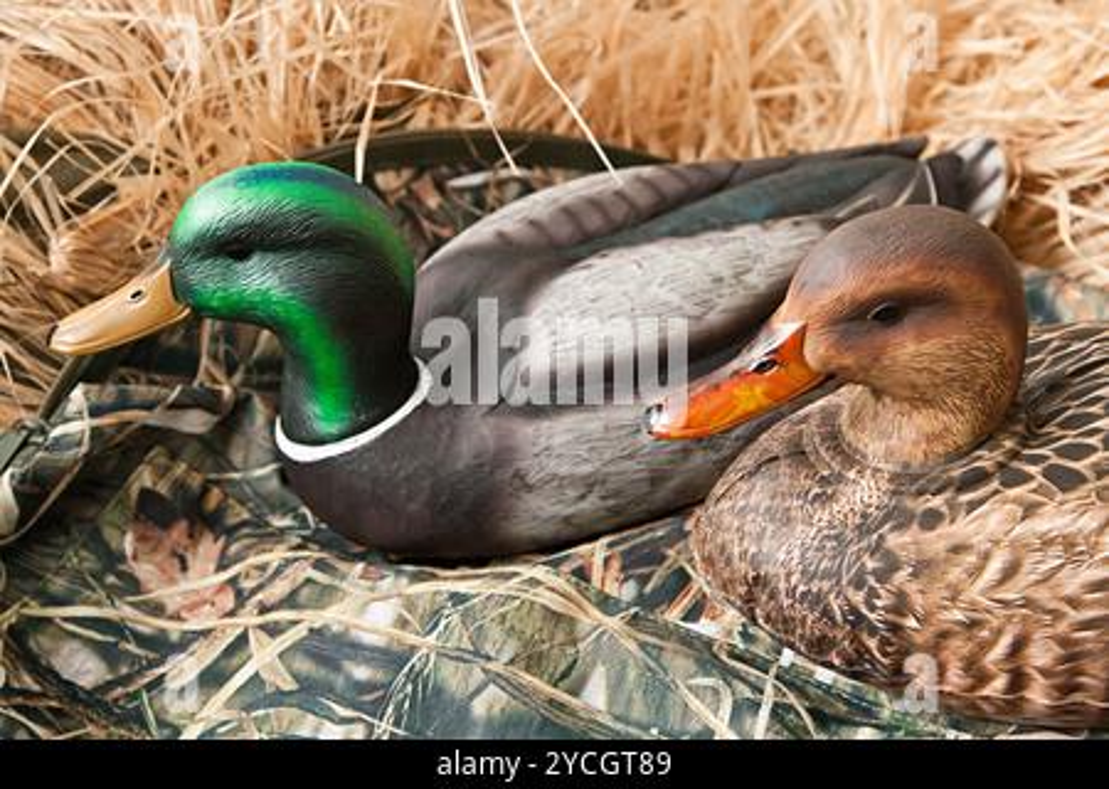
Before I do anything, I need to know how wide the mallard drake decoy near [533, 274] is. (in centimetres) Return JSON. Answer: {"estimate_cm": 12.2}
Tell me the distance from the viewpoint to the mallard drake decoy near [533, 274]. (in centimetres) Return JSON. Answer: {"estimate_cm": 93.1}
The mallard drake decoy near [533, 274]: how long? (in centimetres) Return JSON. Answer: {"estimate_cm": 36.0}
